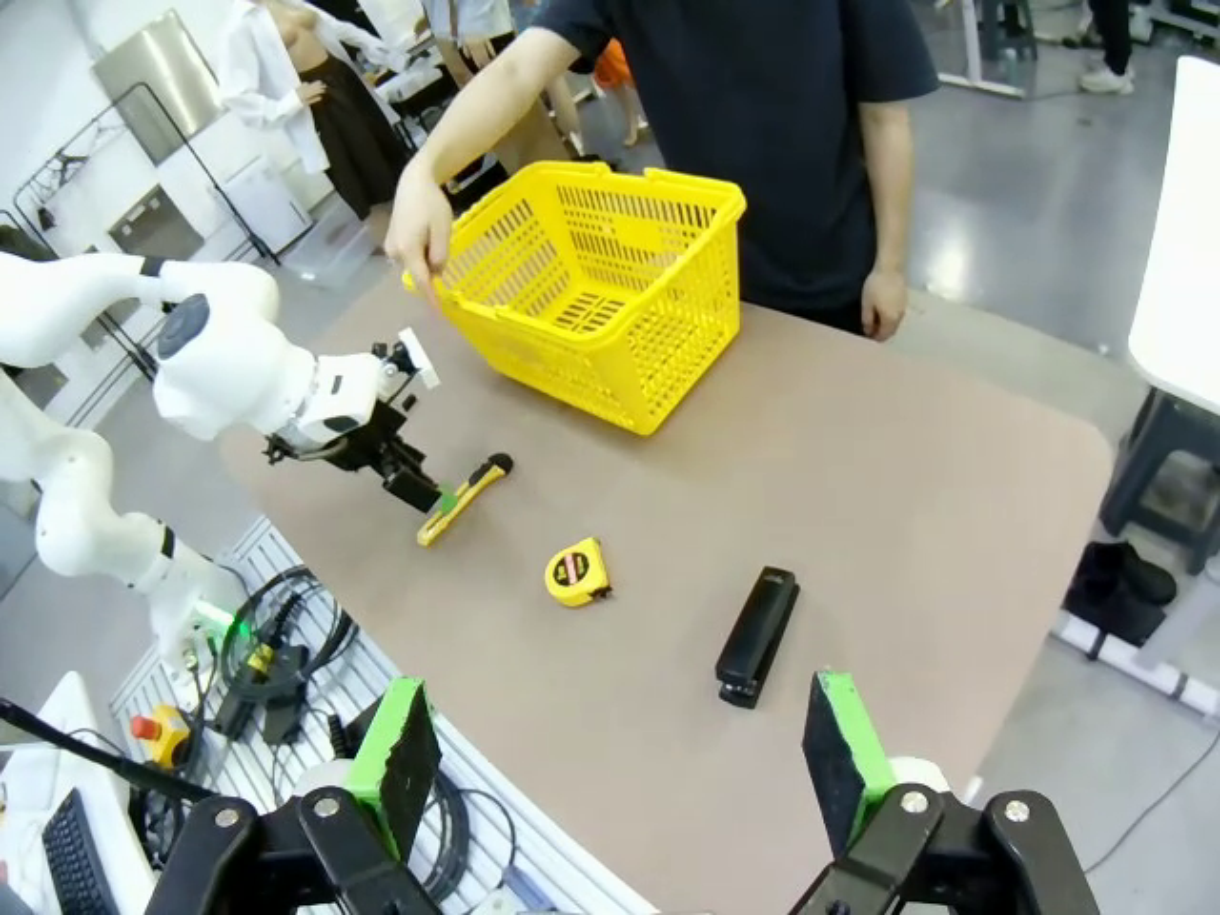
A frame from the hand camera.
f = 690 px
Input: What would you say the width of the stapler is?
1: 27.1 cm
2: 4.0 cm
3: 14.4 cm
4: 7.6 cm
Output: 2
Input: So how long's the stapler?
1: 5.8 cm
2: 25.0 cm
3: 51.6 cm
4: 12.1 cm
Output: 4
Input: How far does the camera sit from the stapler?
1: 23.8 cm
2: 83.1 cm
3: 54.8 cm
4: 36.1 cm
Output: 3
